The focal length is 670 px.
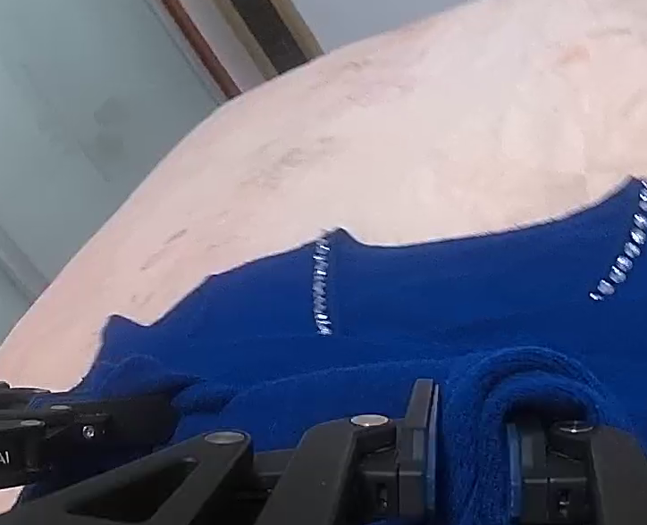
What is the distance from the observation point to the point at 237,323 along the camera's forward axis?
371 mm

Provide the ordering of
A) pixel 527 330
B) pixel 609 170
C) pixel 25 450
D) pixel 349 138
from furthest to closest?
pixel 349 138 > pixel 609 170 > pixel 527 330 > pixel 25 450

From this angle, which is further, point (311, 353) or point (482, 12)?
point (482, 12)

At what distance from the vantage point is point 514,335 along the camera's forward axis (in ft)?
0.79

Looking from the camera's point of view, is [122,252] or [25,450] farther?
[122,252]

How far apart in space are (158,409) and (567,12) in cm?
40.8

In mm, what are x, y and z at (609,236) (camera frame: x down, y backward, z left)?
(-10, -247, -113)

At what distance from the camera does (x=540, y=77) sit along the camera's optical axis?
15.73 inches

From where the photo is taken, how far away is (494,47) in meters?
0.49

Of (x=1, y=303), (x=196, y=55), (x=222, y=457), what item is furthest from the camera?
(x=196, y=55)

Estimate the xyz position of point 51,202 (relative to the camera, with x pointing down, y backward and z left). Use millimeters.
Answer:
(-106, -1173, 515)

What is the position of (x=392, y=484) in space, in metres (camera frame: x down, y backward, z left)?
(0.033, -0.096, -0.009)

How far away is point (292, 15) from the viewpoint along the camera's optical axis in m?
1.30

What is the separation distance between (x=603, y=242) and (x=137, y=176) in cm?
124.4

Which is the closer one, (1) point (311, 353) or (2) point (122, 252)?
(1) point (311, 353)

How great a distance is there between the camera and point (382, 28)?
1.46 meters

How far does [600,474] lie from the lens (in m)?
0.08

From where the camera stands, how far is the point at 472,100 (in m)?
0.43

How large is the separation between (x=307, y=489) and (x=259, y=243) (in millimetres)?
377

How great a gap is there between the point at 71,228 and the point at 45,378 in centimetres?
74.8

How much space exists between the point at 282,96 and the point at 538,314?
21.23 inches

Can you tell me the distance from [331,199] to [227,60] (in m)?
1.32

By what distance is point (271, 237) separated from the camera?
17.64 inches
